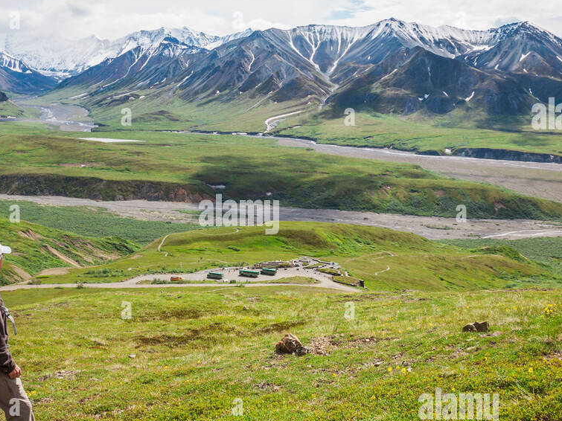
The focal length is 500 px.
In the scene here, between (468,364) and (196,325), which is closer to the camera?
(468,364)

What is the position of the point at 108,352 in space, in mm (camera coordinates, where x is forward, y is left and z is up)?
(27642, 10060, -8289)

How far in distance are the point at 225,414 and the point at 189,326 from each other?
2338 centimetres

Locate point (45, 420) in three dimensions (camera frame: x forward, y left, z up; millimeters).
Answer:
(15068, 7629, -6835)

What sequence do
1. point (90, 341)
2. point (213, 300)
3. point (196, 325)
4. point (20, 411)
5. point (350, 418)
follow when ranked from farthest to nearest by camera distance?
1. point (213, 300)
2. point (196, 325)
3. point (90, 341)
4. point (350, 418)
5. point (20, 411)

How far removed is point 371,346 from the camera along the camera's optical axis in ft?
74.1

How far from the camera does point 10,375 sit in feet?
34.8

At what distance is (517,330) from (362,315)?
15.8 metres

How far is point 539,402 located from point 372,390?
4.92 meters

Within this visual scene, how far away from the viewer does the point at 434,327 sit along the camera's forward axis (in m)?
24.3

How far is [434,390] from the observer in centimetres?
1528

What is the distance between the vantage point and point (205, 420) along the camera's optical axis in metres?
14.6

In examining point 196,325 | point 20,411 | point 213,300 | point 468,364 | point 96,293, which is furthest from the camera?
point 96,293

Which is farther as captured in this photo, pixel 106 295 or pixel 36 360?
pixel 106 295

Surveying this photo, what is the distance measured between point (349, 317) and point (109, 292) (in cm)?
4097

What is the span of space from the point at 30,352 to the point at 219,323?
593 inches

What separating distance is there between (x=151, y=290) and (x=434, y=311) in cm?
4541

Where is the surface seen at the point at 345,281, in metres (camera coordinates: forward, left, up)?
(79.25, -10.05, -11.50)

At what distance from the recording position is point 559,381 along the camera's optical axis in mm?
13844

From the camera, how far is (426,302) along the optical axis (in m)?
39.7

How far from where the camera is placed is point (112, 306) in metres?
48.5

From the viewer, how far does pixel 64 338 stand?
31.2 m

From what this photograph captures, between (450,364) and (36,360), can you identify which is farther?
(36,360)
